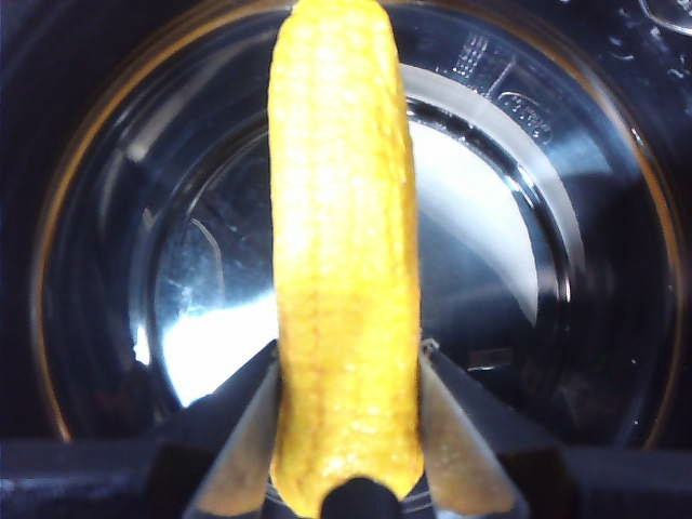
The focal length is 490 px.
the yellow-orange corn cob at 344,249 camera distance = 10 cm.
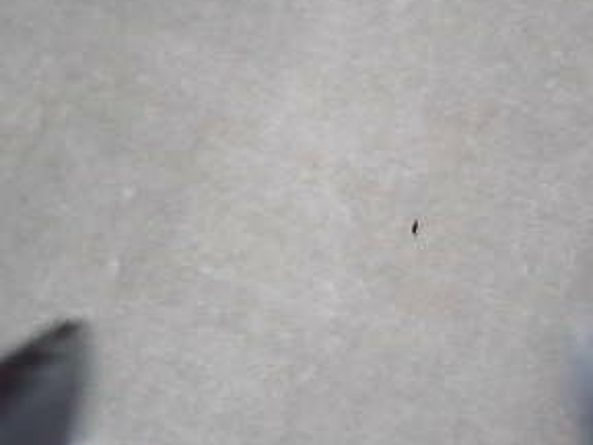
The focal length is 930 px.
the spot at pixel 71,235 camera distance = 40 cm.
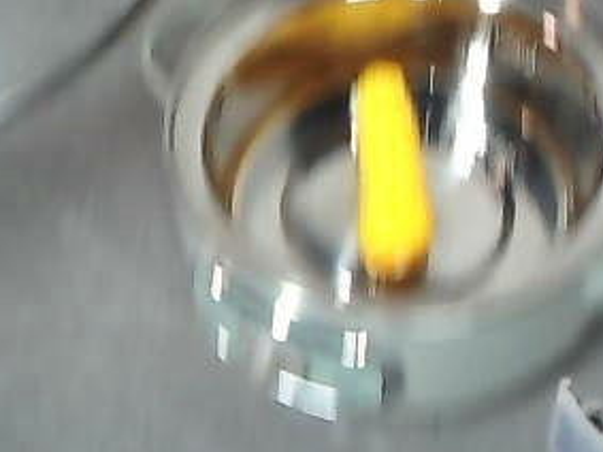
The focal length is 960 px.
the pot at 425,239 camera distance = 53 cm.
